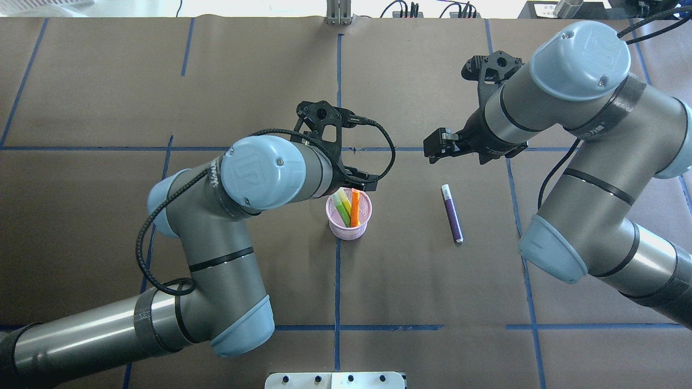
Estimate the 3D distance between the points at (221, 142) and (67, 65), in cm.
47.7
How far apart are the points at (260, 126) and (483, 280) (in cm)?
61.7
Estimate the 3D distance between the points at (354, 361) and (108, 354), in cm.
44.5
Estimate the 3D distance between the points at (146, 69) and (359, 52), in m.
0.554
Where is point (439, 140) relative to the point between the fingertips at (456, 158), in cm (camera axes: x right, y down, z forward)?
-5.4, -1.7, -10.4
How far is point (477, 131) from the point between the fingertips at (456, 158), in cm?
15.6
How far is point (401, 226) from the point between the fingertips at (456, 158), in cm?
22.5
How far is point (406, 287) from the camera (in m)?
0.787
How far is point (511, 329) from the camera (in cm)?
76.1
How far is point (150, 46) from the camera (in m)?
0.998
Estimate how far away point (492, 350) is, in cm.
74.3
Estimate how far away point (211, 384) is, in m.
0.714
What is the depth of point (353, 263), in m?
0.799
